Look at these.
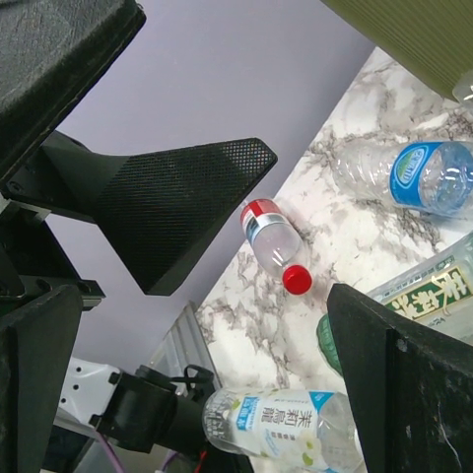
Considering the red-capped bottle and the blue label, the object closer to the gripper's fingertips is the blue label.
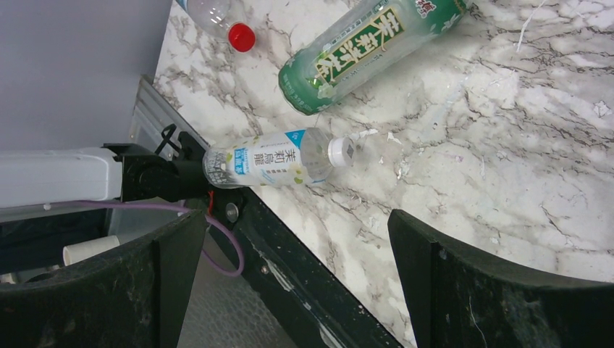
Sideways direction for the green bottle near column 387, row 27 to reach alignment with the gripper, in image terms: left.
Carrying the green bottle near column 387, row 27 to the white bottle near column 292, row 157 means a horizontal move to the left in the frame.
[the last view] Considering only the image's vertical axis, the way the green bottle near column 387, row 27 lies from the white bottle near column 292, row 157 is up.
